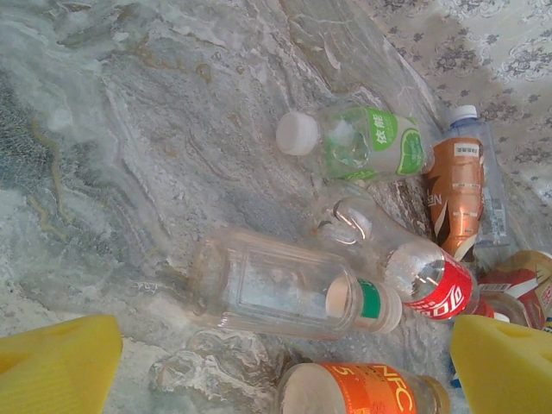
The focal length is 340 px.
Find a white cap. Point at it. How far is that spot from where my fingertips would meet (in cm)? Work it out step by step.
Where the fingertips would meet: pixel (284, 334), depth ≈ 9.3 cm
White cap: pixel (297, 134), depth ≈ 25.0 cm
Forward = object depth − fingertip depth = 25.0 − 9.3 = 15.7 cm
Right of the fingertips ≈ 1.2 cm
Down from the fingertips ≈ -8.9 cm
Straight-line distance = √(forward² + right² + down²) = √(15.7² + 1.2² + (-8.9)²) = 18.1 cm
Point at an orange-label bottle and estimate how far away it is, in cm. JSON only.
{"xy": [373, 388], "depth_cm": 22.3}
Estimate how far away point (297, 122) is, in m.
0.250
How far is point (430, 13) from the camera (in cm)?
41.3
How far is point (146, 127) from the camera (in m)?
0.228
